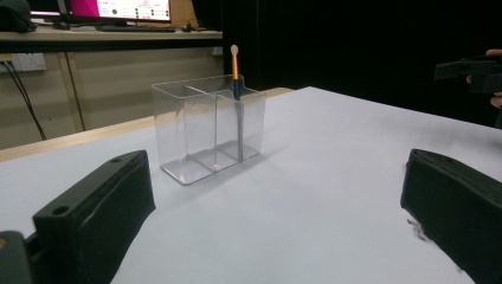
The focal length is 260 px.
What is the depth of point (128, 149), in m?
0.35
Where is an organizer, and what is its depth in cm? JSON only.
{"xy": [207, 130], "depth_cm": 27.6}
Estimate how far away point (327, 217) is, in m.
0.25
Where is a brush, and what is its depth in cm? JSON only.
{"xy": [236, 77], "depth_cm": 34.3}
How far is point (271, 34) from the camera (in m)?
1.57
